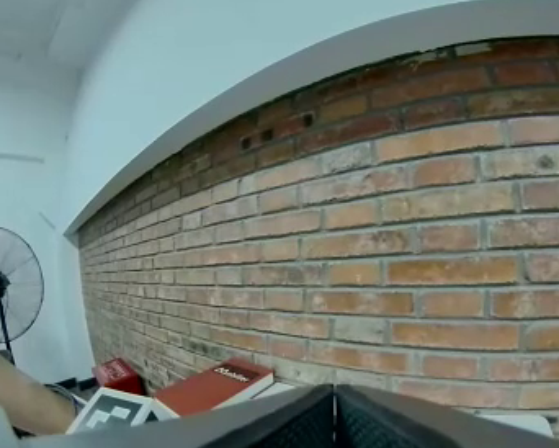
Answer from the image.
How far does the surface at (175, 203) sit from the surface at (466, 206)? Reply in plain English. Answer: Somewhere around 85.6 centimeters.
How far does the surface at (329, 368) sit from the brick wall located at (553, 260)? Reply in plain English. Answer: Somewhere around 47.4 centimeters.
How far does the surface at (350, 362) sit from the surface at (239, 303)? Reply in plain English. Answer: Somewhere around 32.8 centimeters.
How far does the surface at (460, 165) sit from the surface at (414, 260)? Reply in plain English. Answer: Somewhere around 18.4 centimeters.
Quick sanity check: the brick wall located at (553, 260) more than 11 centimeters out from the camera? (Y/N) Answer: Y.
When you look at this photo, can you tell me which of the two, the surface at (350, 362) or the surface at (460, 165), is positioned farther away from the camera that took it? Reply in plain English. Answer: The surface at (350, 362) lies farther out.
Estimate how far from the lens the surface at (466, 206) is. Reply in plain English. Answer: 32.9 centimeters.
